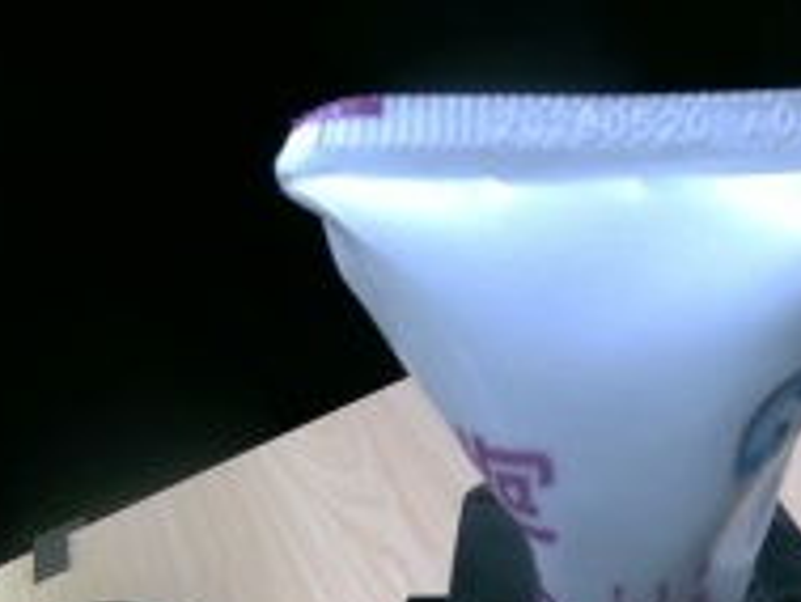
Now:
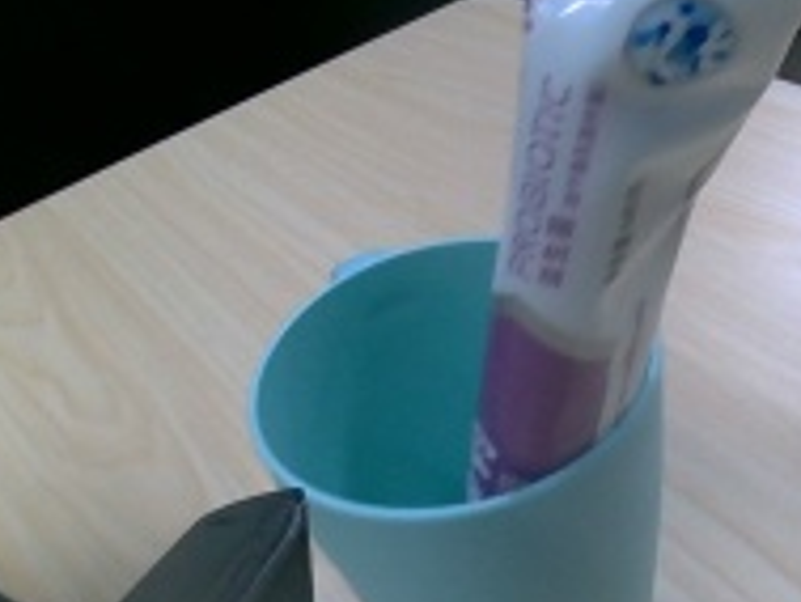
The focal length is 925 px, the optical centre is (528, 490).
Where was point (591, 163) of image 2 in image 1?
moved
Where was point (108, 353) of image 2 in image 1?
[439, 539]
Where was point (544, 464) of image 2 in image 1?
out of view
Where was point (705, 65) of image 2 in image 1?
moved
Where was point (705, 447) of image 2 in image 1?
out of view
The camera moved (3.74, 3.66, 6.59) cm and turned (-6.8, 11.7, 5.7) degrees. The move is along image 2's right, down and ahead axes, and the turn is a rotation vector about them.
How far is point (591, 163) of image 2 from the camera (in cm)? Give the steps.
Match in image 1: it moved, so can't triangulate
Depth ≈ 11.3 cm
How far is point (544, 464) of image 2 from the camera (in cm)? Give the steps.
Match in image 1: out of view, so can't triangulate
Depth ≈ 16.1 cm
